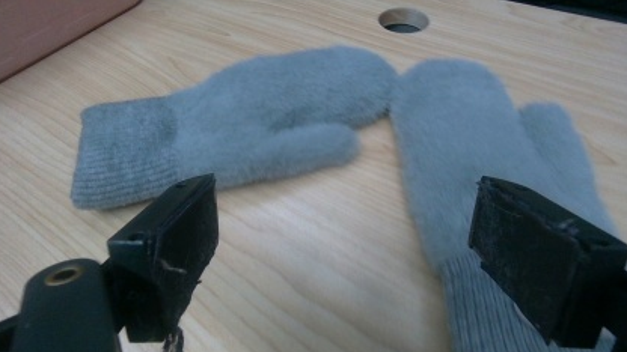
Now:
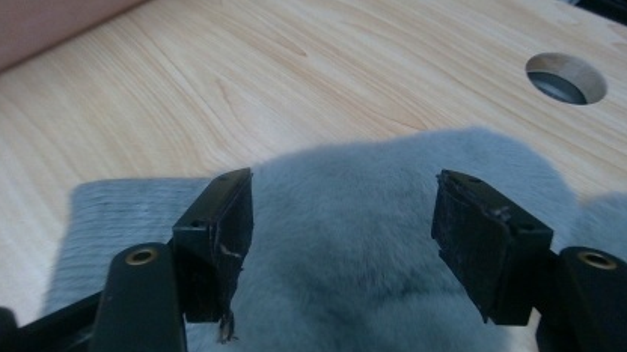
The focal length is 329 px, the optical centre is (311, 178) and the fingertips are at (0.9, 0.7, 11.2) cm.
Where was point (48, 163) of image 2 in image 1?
[57, 121]
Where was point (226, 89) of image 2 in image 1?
[176, 62]
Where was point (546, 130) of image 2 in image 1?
[390, 49]
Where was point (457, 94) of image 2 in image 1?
[333, 39]
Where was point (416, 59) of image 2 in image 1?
[305, 25]
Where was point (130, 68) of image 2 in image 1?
[104, 61]
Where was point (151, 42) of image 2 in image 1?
[117, 44]
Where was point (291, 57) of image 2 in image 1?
[219, 37]
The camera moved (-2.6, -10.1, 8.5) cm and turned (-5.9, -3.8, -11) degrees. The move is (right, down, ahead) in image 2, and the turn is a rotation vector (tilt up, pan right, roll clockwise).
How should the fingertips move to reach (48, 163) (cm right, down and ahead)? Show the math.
Same point in image 1: (57, 121)
Lens distortion: small
Without the rotation = (57, 121) rotated by (5.9, 3.8, 11) degrees = (101, 44)
Parallax in y = 44 - 163 = -119 px
Pixels from centre = 44 - 178 = -134 px
Depth = (focal length * move down - pixels from centre * move ahead) / parallax = (329 * (-10.1) - (-134) * 8.5) / (-119) = (-3322.9 - (-1139)) / (-119) = -2183.9 / (-119) = 18.4 cm
Right of the camera ~ -14.9 cm
Down from the camera ~ -0.9 cm
Offset = (right, down, depth) - fingertips = (-14.9, -0.9, 18.4) - (0.9, 0.7, 11.2) = (-15.8, -1.6, 7.2) cm
Is that point where the fingertips would close? no
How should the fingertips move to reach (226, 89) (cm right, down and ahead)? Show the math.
Same point in image 1: (176, 62)
Lens distortion: small
Without the rotation = (176, 62) rotated by (5.9, 3.8, 11) degrees = (223, 3)
Parallax in y = 3 - 89 = -86 px
Pixels from centre = 3 - 178 = -175 px
Depth = (focal length * move down - pixels from centre * move ahead) / parallax = (329 * (-10.1) - (-175) * 8.5) / (-86) = (-3322.9 - (-1487.5)) / (-86) = -1835.4 / (-86) = 21.3 cm
Right of the camera = (x - centre x) * depth / focal length = (226 - 311) * 21.3 / 329 = -5.5 cm
Down from the camera = (y - centre y) * depth / focal length = (89 - 178) * 21.3 / 329 = -5.8 cm
Offset = (right, down, depth) - fingertips = (-5.5, -5.8, 21.3) - (0.9, 0.7, 11.2) = (-6.4, -6.5, 10.1) cm
Is that point where the fingertips would close? no
